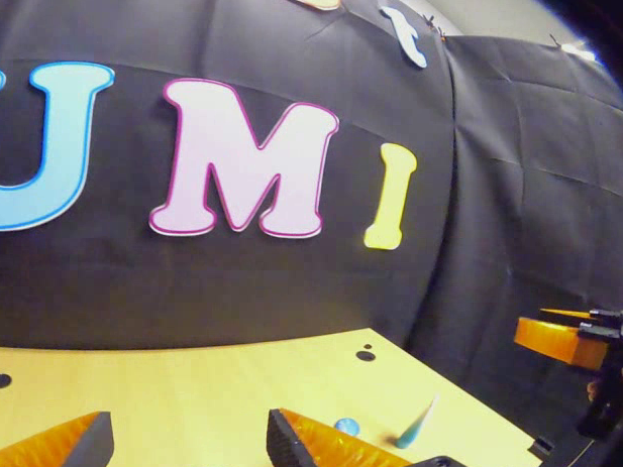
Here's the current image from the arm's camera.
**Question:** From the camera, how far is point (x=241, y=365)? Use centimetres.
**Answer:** 66.2 cm

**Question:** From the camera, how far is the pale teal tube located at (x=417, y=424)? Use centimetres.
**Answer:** 46.8 cm

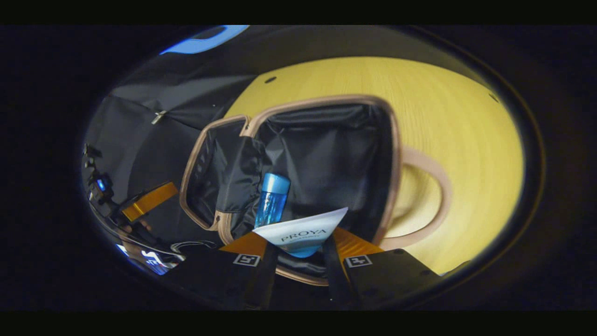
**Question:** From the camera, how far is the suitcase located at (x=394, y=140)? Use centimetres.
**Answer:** 12.3 cm

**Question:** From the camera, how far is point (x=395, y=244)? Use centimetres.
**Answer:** 14.8 cm

